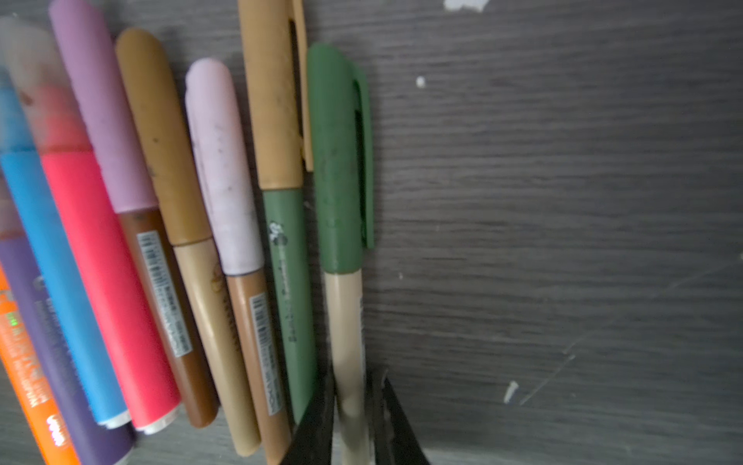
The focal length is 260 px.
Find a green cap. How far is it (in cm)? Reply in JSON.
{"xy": [336, 81], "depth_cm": 6.8}
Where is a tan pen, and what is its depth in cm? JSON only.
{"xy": [143, 60], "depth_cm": 7.5}
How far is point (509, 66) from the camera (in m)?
0.072
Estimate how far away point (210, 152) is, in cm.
7.6
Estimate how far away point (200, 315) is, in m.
0.088
